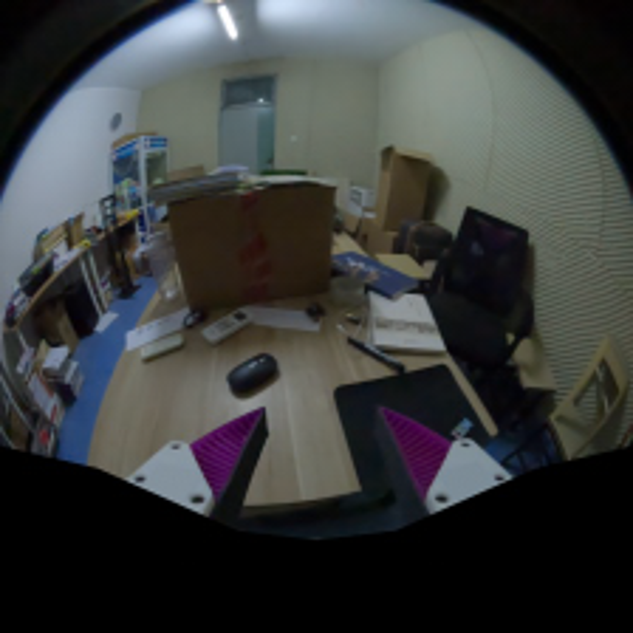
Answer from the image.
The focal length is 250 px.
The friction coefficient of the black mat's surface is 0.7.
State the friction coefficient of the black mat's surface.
It is 0.7.
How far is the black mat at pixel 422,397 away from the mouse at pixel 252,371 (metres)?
0.31m
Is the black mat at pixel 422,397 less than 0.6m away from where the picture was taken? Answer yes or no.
yes
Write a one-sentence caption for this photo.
A gripper reaches over a cluttered wooden desk with a large cardboard box in an office.
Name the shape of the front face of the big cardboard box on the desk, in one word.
Rectangular
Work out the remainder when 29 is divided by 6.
The remainder is 5, because 6 times 4 is 24 and 29 minus 24 is 5.
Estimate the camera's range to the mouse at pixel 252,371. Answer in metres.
0.43m
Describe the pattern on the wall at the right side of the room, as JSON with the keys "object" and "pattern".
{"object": "right wall", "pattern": "wavy lines"}
